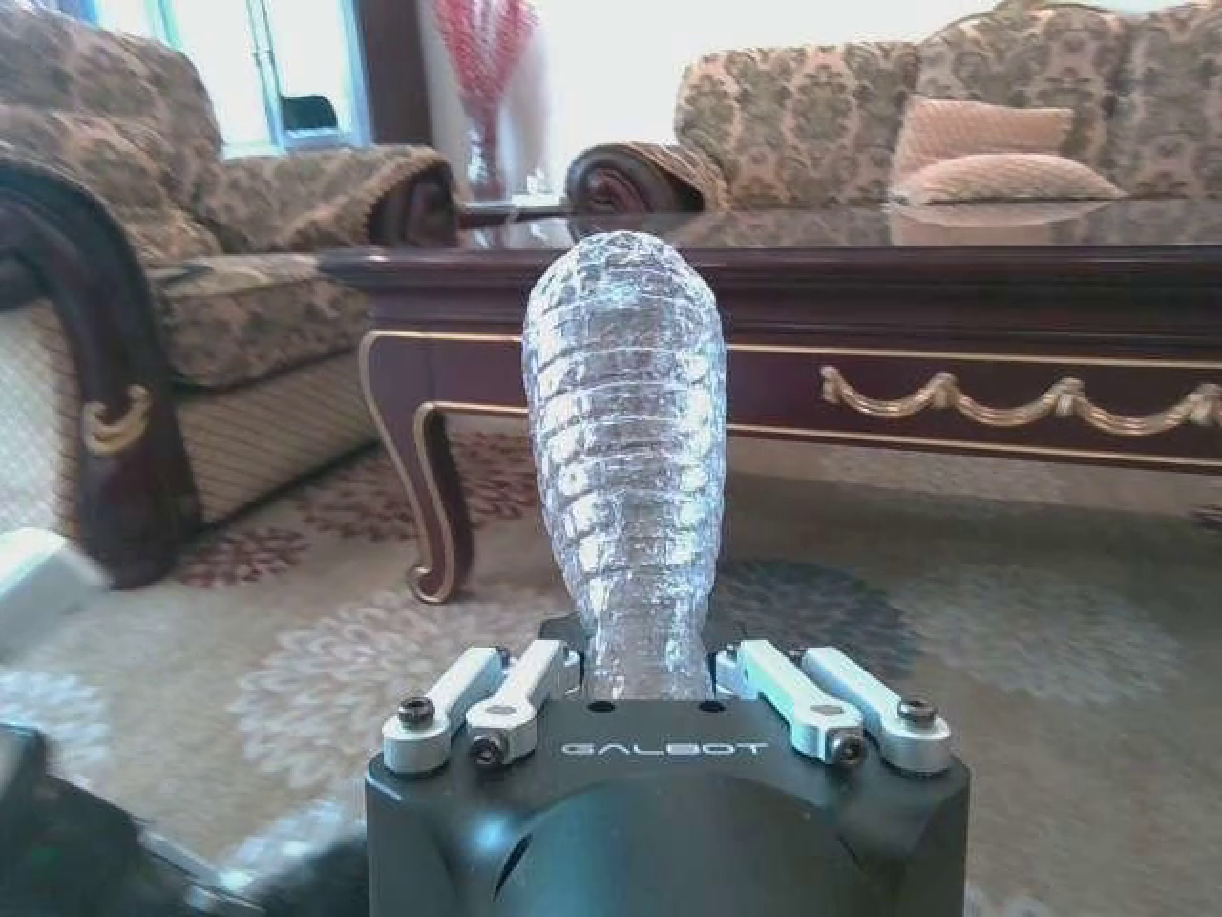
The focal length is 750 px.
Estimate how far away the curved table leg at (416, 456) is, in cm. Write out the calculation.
Real span ≈ 39.7 cm
Edges: (387, 331), (450, 597)
Span in the image = √((450 - 387)² + (597 - 331)²) = 273 px
Depth = focal length × real span / span in the image = 750 × 39.7 / 273 = 109.1 cm
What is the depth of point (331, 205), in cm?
166.5
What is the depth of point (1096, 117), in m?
2.088
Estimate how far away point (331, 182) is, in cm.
171.7
